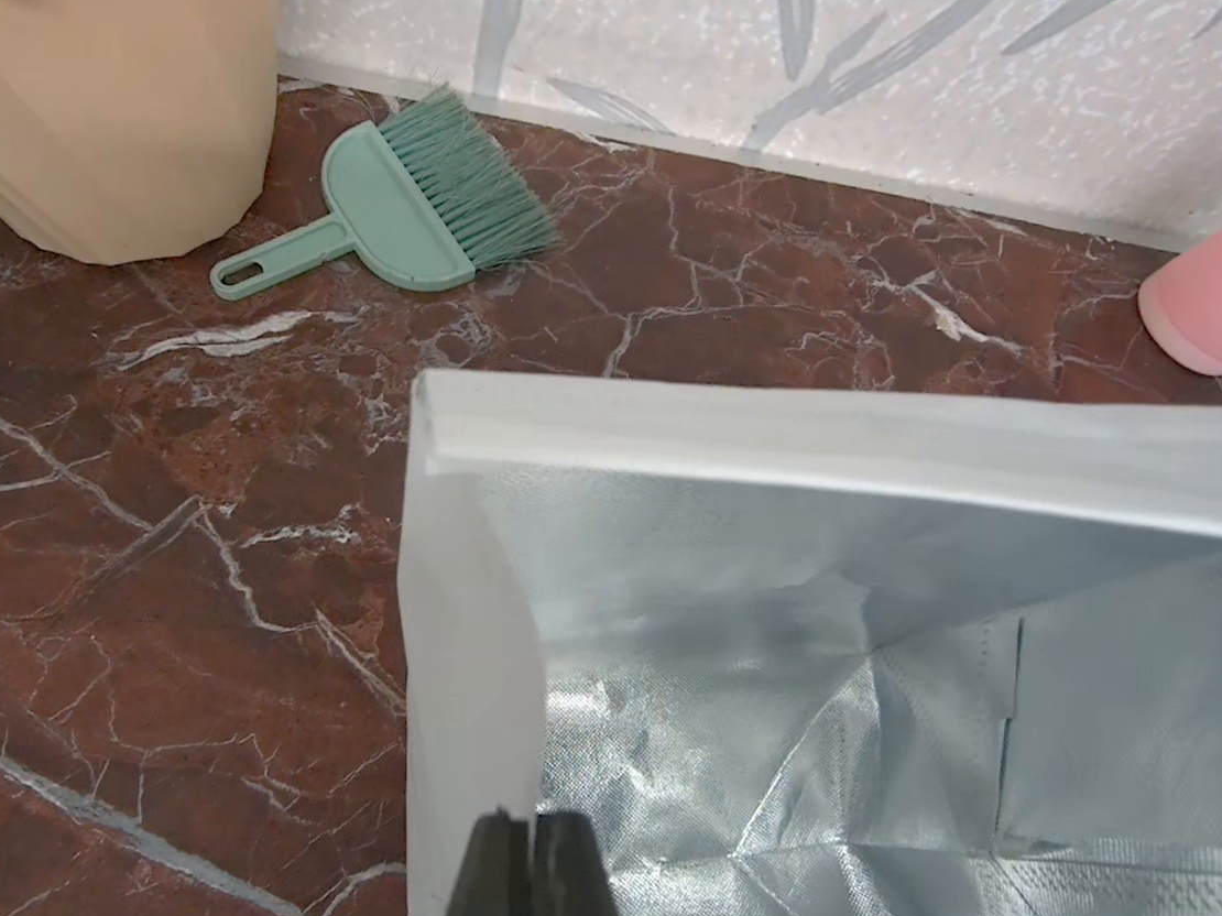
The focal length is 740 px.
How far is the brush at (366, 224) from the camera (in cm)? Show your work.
Physical size: about 19.1 cm
Opposite edges: (216, 292), (509, 161)
Size in pixels = sqrt((509 - 216)^2 + (292 - 161)^2) = 321 px
Depth = focal length * physical size / size in pixels = 740 * 19.1 / 321 = 44.0 cm
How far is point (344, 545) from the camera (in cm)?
36.6
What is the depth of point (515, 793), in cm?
9.9
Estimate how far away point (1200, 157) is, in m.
0.559
